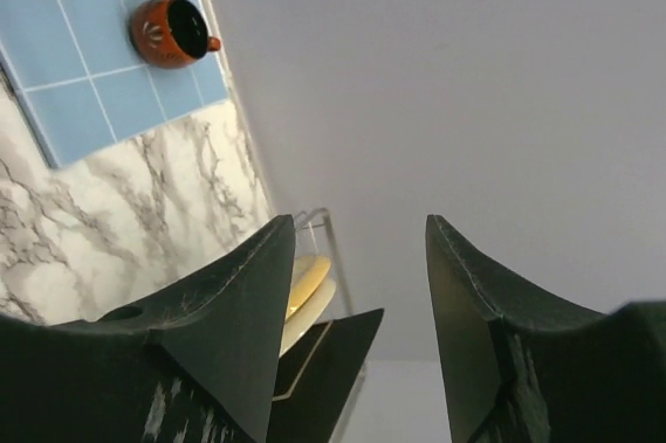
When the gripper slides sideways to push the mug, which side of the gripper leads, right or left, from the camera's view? Left
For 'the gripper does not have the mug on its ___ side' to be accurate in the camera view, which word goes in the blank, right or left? Right
